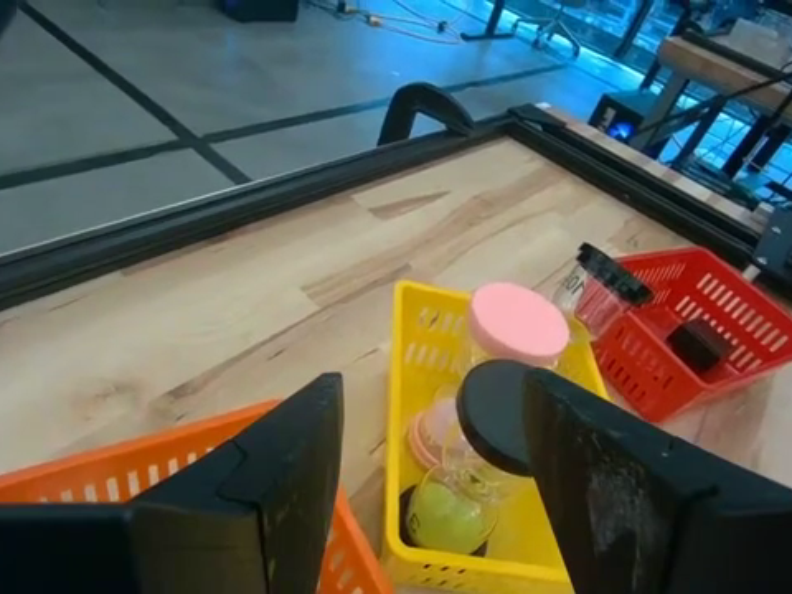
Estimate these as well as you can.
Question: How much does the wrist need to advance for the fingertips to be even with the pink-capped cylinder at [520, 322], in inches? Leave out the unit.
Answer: 4.4

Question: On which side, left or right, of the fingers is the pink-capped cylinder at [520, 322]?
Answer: right

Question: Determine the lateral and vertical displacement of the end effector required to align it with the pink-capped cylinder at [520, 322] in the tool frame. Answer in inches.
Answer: 1.7 to the right, 1.1 down

